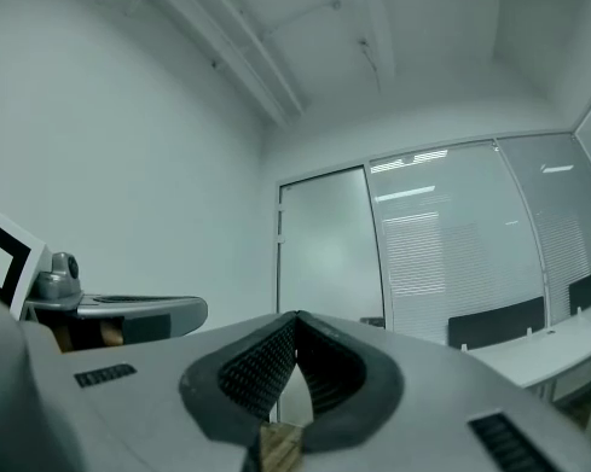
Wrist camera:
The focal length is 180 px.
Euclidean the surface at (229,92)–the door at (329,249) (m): 2.03
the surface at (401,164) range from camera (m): 1.37
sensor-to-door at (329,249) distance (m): 1.51
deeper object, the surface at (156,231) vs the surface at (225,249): surface at (225,249)
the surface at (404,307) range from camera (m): 1.15
